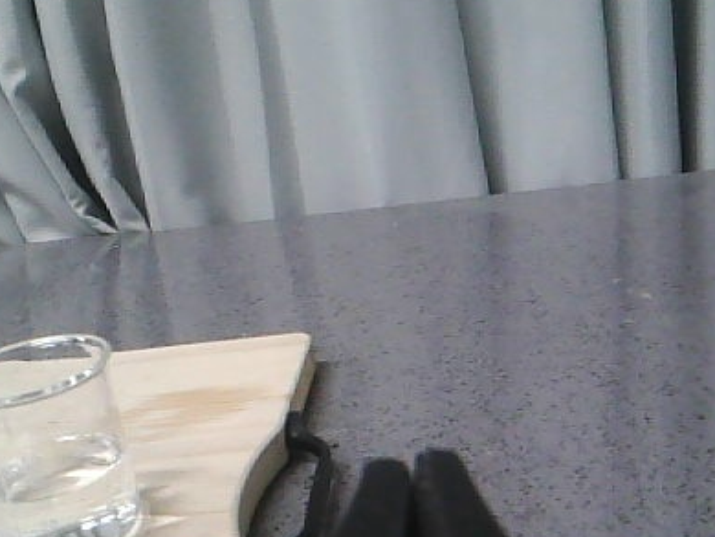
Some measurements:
The distance from the camera to the spot at pixel column 567, row 28 comes out to 70 centimeters.
Between the spot at pixel column 153, row 184 and the spot at pixel column 340, row 312, the one lying at greater depth is the spot at pixel column 153, row 184.
Looking at the spot at pixel column 6, row 444 and the spot at pixel column 303, row 30, what sits nearer the lens is the spot at pixel column 6, row 444.
The camera sees the spot at pixel column 497, row 387 at a depth of 40 centimeters.
From the lens, the spot at pixel column 66, row 248 is about 76 centimeters away.
